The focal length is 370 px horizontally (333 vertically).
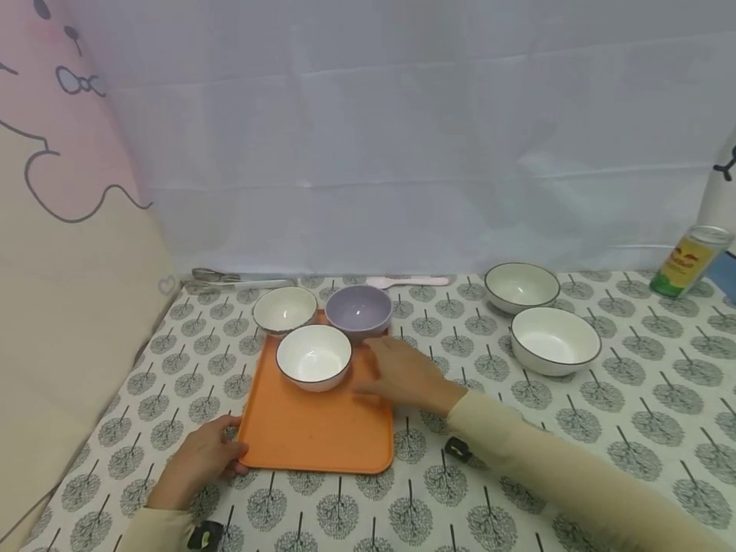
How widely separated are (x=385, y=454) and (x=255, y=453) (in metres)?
0.176

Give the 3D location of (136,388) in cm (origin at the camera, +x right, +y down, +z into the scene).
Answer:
(-38.8, 20.9, 57.1)

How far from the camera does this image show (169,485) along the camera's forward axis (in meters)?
0.368

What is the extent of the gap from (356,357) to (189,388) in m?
0.281

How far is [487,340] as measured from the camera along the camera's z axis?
617 mm

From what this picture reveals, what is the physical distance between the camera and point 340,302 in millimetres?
639

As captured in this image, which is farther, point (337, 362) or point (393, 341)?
point (337, 362)

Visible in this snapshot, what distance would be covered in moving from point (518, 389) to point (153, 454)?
530mm

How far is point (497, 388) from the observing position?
554 mm

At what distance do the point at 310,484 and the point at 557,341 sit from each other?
0.407 m

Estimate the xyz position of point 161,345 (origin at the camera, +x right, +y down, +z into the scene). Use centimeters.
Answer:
(-38.6, 14.4, 64.2)

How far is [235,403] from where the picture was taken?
1.788ft

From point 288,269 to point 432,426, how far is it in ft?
1.418

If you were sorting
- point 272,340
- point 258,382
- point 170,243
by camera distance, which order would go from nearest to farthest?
1. point 258,382
2. point 272,340
3. point 170,243

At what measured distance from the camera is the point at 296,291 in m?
0.678

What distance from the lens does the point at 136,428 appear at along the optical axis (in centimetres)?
51.8

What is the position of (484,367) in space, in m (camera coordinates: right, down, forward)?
(0.173, 0.154, 0.579)

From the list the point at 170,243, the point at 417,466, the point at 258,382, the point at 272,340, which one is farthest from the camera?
the point at 170,243

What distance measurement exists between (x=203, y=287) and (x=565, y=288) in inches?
27.57

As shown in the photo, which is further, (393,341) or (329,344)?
(329,344)

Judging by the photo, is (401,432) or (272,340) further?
(272,340)

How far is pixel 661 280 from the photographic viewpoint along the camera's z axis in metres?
0.663

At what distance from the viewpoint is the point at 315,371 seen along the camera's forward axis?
586 millimetres
